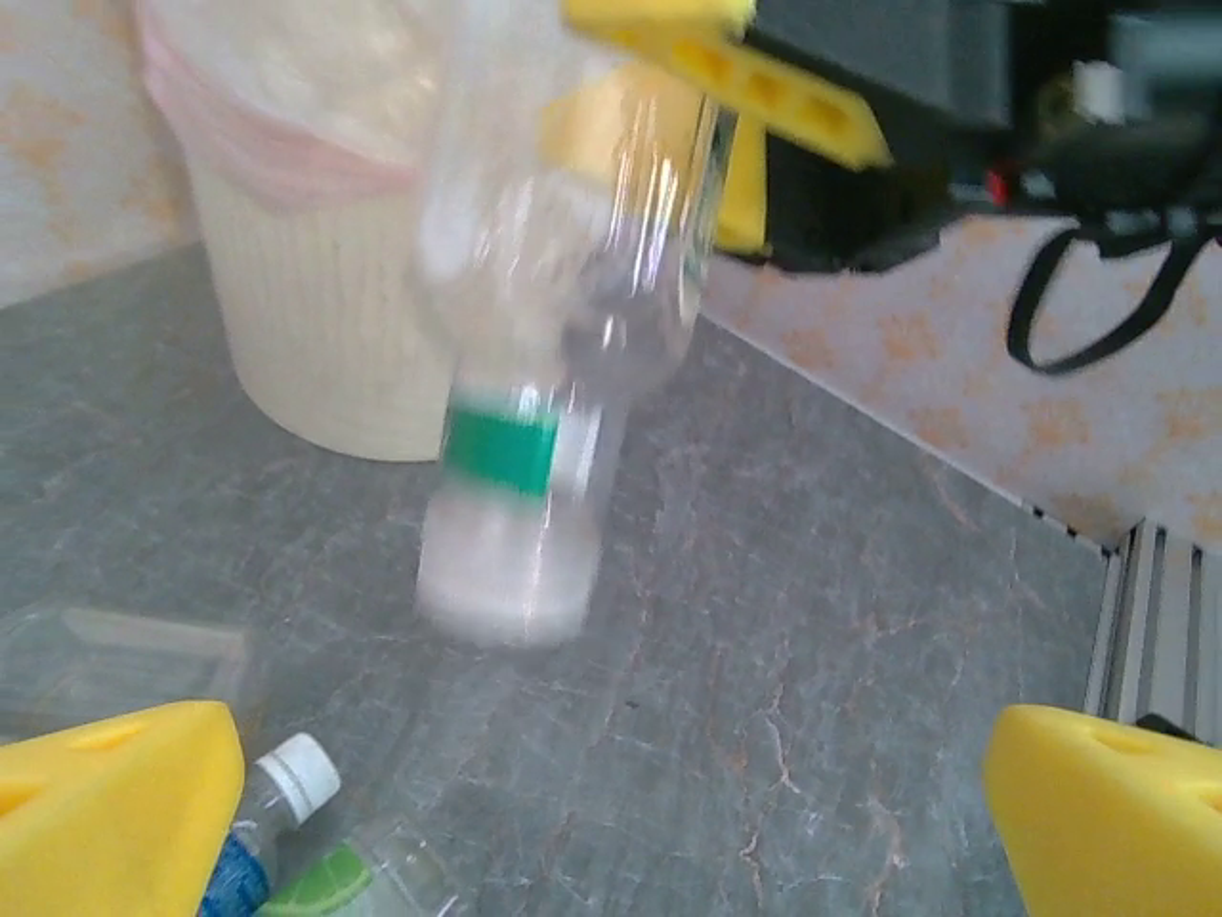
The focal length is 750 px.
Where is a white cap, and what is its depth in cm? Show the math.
Location: (298, 765)
Endpoints: (281, 743), (324, 804)
Size in pixels = √((324 − 281)² + (804 − 743)²) = 75 px
Actual size ≈ 3.0 cm
Depth = focal length × actual size ÷ size in pixels = 750 × 3.0 ÷ 75 = 30.0 cm
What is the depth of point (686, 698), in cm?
41.0
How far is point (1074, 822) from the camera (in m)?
0.08
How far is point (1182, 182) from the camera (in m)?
0.16
